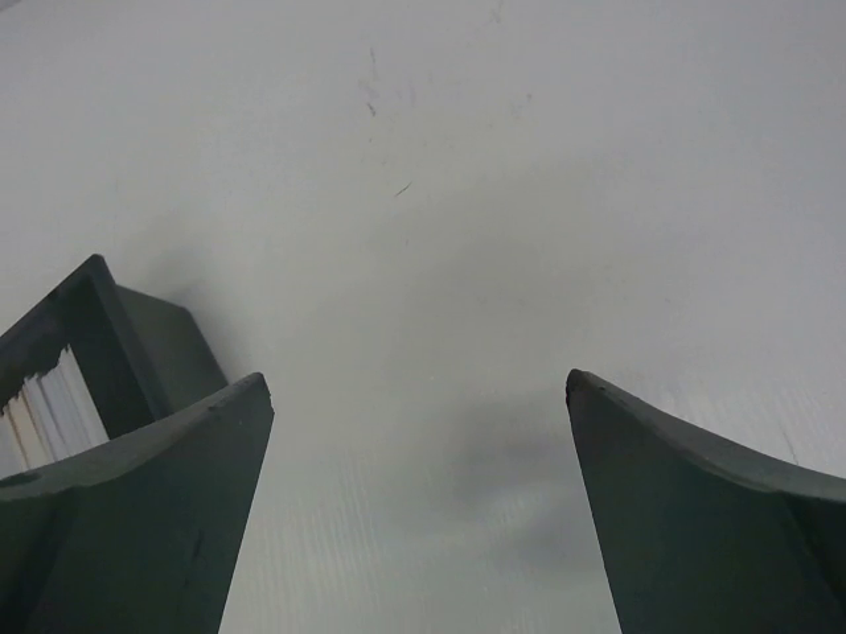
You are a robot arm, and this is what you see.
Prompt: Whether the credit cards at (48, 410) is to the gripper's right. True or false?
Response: False.

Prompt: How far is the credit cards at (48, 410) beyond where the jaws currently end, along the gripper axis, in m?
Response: 0.068 metres.

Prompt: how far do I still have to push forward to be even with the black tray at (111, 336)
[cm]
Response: 9.0 centimetres.

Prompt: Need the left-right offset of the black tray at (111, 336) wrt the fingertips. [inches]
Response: Left: 6.6 inches.

